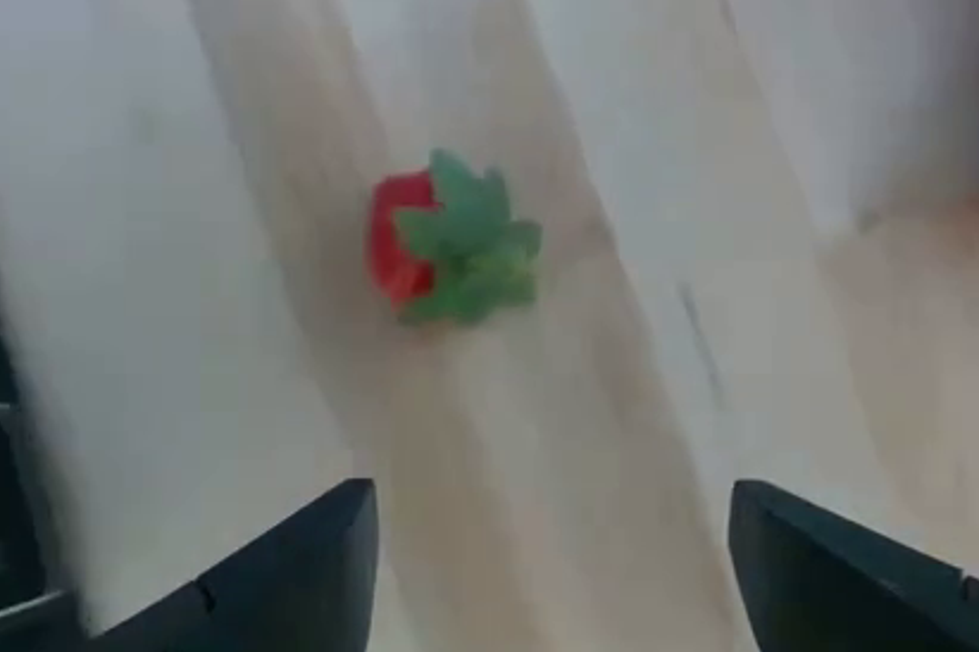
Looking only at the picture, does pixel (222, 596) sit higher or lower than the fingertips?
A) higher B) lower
B)

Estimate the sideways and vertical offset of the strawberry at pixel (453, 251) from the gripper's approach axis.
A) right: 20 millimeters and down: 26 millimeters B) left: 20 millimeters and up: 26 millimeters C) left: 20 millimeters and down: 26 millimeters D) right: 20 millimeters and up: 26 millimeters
B)

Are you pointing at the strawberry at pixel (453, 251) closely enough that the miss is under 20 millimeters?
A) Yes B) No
B)

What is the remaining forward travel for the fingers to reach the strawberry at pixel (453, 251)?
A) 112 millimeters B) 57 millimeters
B)

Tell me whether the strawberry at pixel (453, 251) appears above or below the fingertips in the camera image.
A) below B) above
B)

